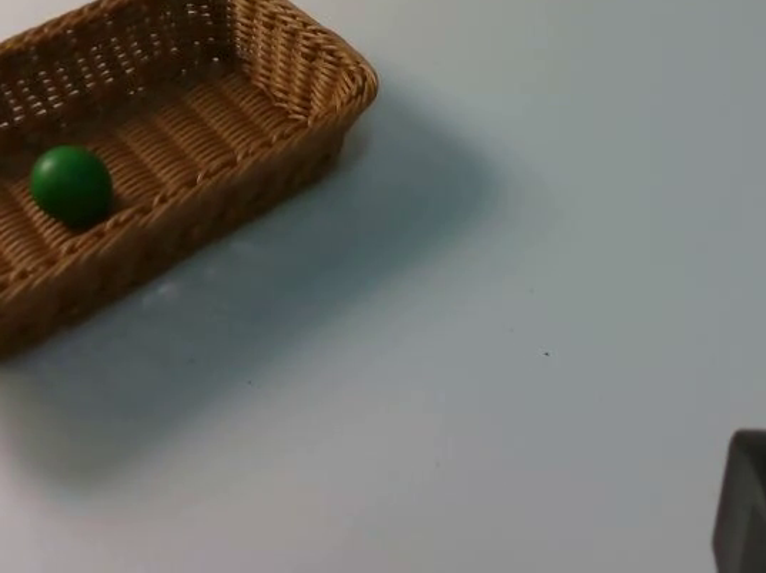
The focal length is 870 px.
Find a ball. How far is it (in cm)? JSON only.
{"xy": [70, 184], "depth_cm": 48.2}
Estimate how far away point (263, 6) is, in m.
0.564
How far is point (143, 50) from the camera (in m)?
0.581
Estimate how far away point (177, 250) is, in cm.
48.2
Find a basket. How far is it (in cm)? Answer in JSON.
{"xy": [307, 66], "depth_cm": 54.5}
